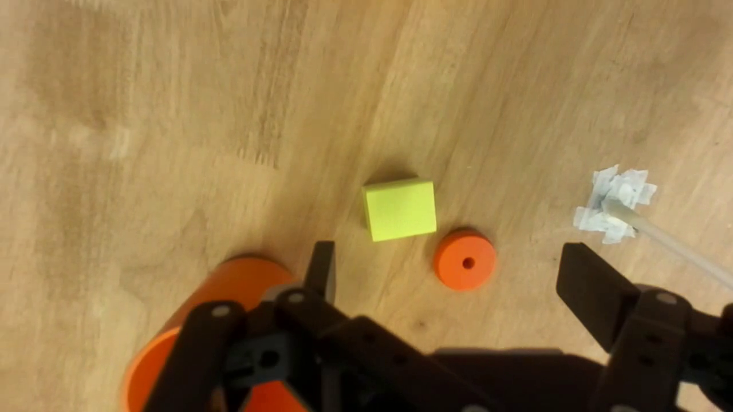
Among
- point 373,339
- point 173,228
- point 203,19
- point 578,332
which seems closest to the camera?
point 373,339

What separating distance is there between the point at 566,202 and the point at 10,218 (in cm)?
30.9

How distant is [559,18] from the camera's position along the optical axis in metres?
0.22

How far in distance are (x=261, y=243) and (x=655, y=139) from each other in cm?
23.8

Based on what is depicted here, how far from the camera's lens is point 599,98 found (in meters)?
0.23

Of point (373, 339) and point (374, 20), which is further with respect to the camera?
point (374, 20)

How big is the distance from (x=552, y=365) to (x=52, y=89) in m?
0.24

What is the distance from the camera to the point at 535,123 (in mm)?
236

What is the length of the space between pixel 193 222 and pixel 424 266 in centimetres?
13.5

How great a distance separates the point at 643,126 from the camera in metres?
0.24

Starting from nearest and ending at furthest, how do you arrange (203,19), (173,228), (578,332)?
1. (203,19)
2. (173,228)
3. (578,332)

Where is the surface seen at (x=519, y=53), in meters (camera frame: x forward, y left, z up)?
(0.223, -0.080, 0.082)

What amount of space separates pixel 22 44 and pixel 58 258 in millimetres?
109

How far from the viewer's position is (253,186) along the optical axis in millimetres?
229

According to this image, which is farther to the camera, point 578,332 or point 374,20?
point 578,332

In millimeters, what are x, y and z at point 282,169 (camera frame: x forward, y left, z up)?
(228, 47, 21)

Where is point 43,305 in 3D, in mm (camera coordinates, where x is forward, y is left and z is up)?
(237, 183, -55)

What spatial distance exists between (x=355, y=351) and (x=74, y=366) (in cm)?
24.7

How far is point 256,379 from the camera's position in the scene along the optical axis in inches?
4.49

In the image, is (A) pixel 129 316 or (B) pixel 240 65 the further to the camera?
(A) pixel 129 316

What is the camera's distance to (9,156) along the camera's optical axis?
210 millimetres

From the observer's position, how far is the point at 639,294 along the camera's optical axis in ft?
0.39

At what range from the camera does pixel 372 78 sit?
218 mm
